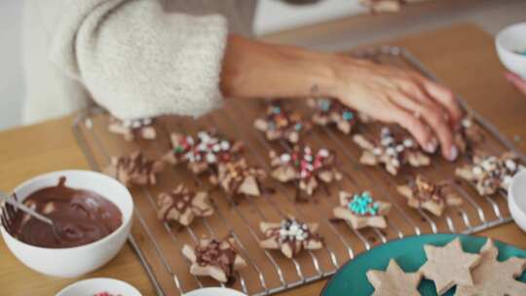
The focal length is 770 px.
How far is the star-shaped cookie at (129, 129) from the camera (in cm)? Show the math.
Endpoints: (108, 127), (155, 130)
Physical span ~ 8.2 cm
Span in pixels = sqrt((155 - 108)**2 + (130 - 127)**2) = 47 px
Distance from the camera = focal length * physical span / span in pixels = 770 * 8.2 / 47 = 134.3 cm
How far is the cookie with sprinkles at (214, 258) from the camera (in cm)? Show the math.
Endpoints: (186, 258), (244, 258)
Physical span ~ 7.8 cm
Span in pixels = 244 - 186 = 58 px
Distance from the camera = focal length * physical span / span in pixels = 770 * 7.8 / 58 = 103.6 cm
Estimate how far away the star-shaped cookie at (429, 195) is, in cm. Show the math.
Endpoints: (398, 185), (459, 205)
Physical span ~ 9.9 cm
Span in pixels = sqrt((459 - 398)**2 + (205 - 185)**2) = 64 px
Distance from the camera = focal length * physical span / span in pixels = 770 * 9.9 / 64 = 119.1 cm
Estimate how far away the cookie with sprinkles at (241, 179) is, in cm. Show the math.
Endpoints: (210, 176), (266, 176)
Physical span ~ 8.8 cm
Span in pixels = 266 - 210 = 56 px
Distance from the camera = focal length * physical span / span in pixels = 770 * 8.8 / 56 = 121.0 cm
